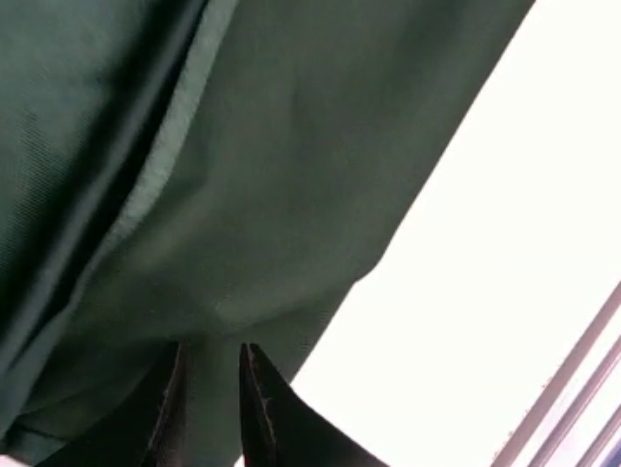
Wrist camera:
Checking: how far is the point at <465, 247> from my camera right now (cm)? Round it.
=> 21 cm
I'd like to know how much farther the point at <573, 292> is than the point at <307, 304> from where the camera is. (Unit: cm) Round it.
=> 7 cm
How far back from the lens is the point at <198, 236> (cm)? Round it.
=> 15 cm
